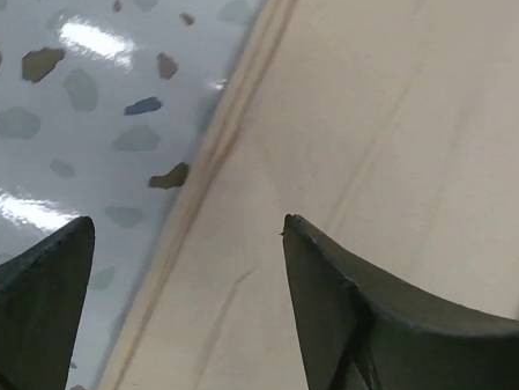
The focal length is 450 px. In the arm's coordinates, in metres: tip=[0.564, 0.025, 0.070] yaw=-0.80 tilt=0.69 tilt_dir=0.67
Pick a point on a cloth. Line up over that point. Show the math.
Cloth: pixel (398, 108)
Spot straight below the gripper: (183, 181)
Offset right in the picture ≈ 0.098 m
Offset up in the picture ≈ 0.033 m
Picture right, in the arm's axes = (cos(yaw), sin(yaw)) = (cos(-0.80), sin(-0.80)) = (0.697, -0.717)
Picture up, in the arm's axes = (-sin(yaw), cos(yaw)) = (0.717, 0.697)
Move = offset right × picture right + offset up × picture up = 0.098 × (0.697, -0.717) + 0.033 × (0.717, 0.697) = (0.092, -0.047) m
Goal = tip + move = (0.564, 0.025) + (0.092, -0.047) = (0.656, -0.022) m
Length of the move = √(0.092² + (-0.047)²) = 0.103 m
Already lined up (within 0.02 m)? 0.103 ≥ 0.02, so no
